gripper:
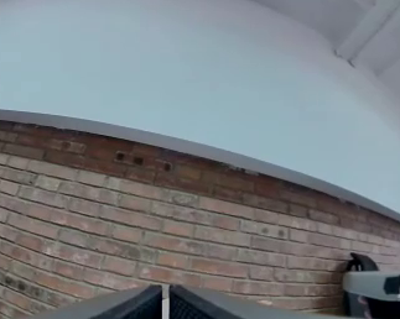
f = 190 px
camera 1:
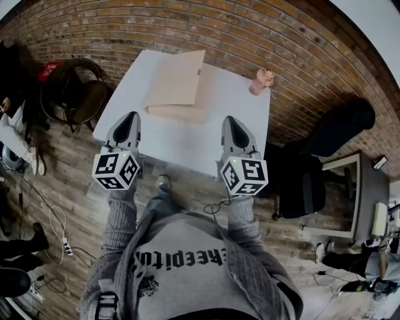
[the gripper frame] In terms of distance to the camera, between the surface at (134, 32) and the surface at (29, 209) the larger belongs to the surface at (134, 32).
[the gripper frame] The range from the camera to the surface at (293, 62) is 1.121 m.
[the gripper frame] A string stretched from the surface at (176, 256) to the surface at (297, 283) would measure 0.554 m.
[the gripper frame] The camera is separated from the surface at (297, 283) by 0.673 m.
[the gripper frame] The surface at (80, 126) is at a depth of 0.622 m.
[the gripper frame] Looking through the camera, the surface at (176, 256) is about 0.595 m away.
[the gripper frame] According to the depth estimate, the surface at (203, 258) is 0.618 m from the camera.
